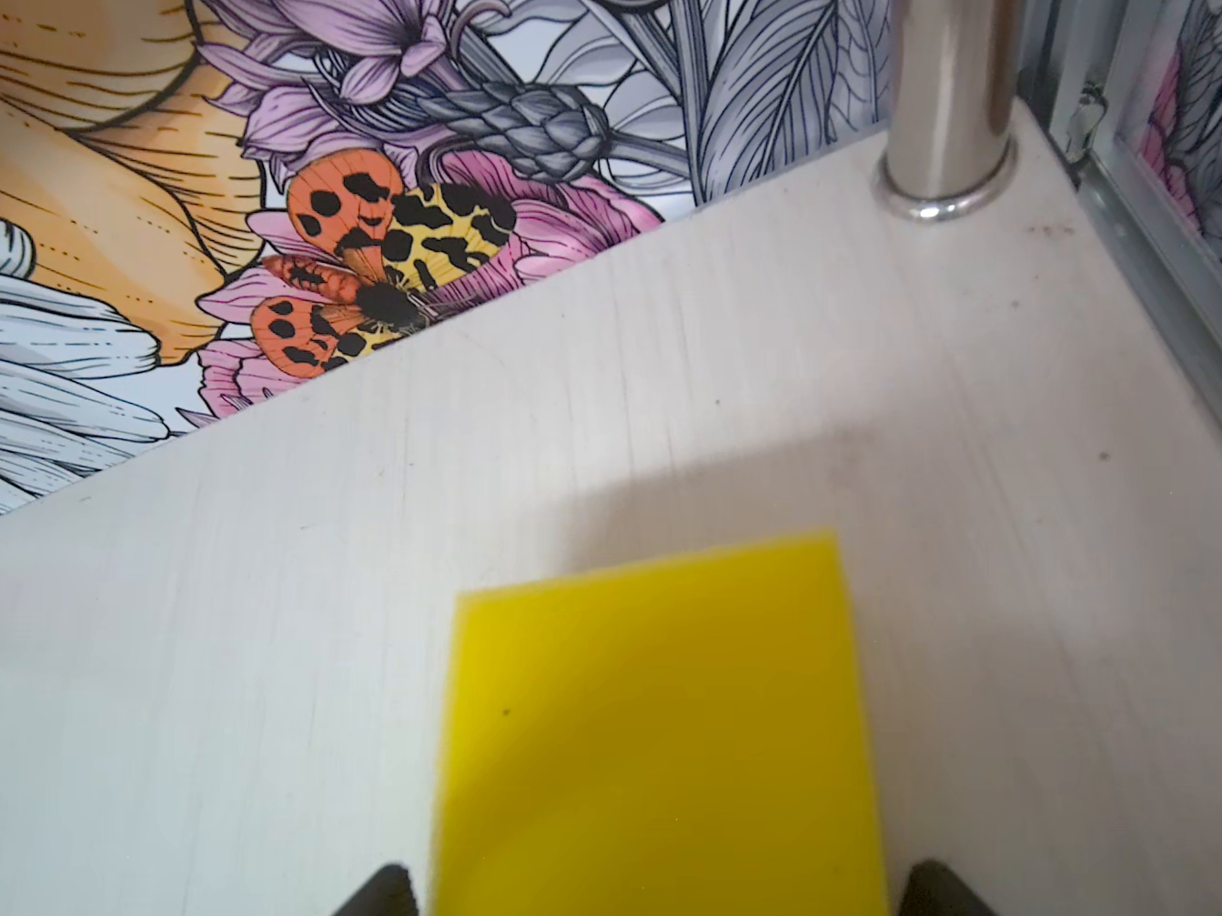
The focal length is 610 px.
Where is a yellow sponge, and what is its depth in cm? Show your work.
Position in the image: (651, 747)
Edge pixels: (439, 799), (876, 799)
Span in pixels = 876 - 439 = 437 px
Real span ≈ 6.9 cm
Depth = focal length × real span / span in pixels = 610 × 6.9 / 437 = 9.6 cm
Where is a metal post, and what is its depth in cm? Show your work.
Position in the image: (947, 95)
Edge pixels: (894, 90), (1013, 99)
Span in pixels = √((1013 - 894)² + (99 - 90)²) = 119 px
Real span ≈ 2.5 cm
Depth = focal length × real span / span in pixels = 610 × 2.5 / 119 = 12.8 cm
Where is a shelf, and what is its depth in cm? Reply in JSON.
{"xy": [226, 708], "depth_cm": 17.8}
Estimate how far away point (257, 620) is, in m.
0.187
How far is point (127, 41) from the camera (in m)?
0.208
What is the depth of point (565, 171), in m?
0.270
